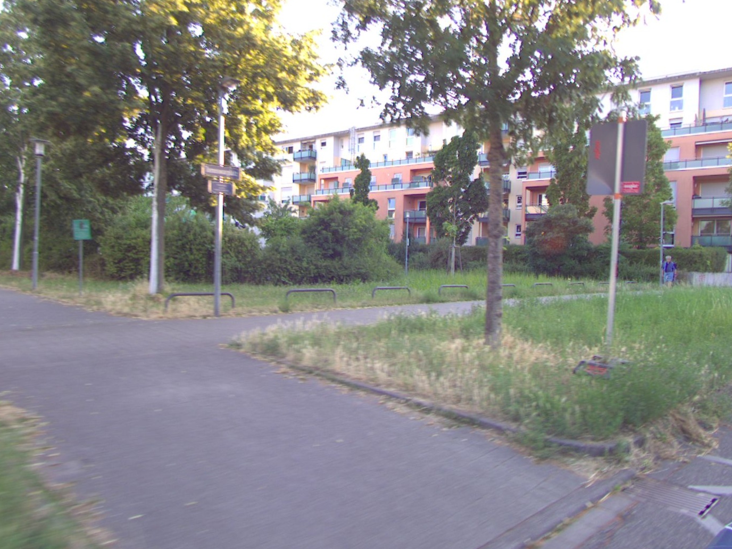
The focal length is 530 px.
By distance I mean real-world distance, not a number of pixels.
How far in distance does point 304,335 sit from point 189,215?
1438cm

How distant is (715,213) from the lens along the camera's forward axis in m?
44.7

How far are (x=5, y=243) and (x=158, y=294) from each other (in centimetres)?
1942

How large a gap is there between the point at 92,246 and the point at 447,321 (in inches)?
704

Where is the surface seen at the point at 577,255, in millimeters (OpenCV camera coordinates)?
(14400, -1263, 37617)

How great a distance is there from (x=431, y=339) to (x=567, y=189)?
38018 mm

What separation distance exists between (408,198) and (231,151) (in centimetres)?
4640

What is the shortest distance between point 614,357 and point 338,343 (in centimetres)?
361

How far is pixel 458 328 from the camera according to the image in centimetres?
896

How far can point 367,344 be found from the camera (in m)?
7.66

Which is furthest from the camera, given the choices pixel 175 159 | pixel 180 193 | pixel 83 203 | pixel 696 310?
pixel 83 203

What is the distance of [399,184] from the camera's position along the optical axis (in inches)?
2295

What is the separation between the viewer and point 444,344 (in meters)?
6.86

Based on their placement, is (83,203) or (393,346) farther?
(83,203)

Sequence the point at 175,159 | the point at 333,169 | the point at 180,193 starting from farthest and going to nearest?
1. the point at 333,169
2. the point at 180,193
3. the point at 175,159

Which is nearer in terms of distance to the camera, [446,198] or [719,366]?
[719,366]

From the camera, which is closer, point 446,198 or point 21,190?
point 21,190

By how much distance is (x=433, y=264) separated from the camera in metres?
41.2

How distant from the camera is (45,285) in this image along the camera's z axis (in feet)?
51.8

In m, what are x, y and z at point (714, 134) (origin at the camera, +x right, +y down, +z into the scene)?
(26.98, -10.53, 43.60)

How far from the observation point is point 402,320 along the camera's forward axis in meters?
9.66

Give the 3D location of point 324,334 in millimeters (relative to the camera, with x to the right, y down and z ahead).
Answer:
(-626, 852, 7807)

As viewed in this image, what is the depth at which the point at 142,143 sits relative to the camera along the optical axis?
13.7 meters
